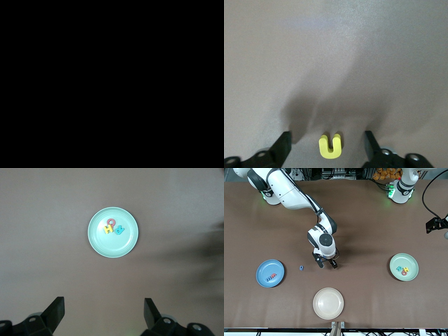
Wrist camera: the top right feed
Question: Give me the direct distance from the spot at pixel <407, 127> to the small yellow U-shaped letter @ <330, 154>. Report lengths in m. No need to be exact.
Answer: 0.09 m.

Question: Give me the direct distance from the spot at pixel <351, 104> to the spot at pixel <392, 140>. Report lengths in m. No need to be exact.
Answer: 0.06 m.

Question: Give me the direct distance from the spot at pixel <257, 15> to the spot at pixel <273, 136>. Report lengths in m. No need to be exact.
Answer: 0.13 m.

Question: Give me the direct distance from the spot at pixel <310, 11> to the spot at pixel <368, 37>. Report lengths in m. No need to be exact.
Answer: 0.07 m.

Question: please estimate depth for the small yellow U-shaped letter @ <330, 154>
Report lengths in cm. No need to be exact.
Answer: 14 cm.

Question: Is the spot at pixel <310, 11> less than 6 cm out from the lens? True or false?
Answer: False.

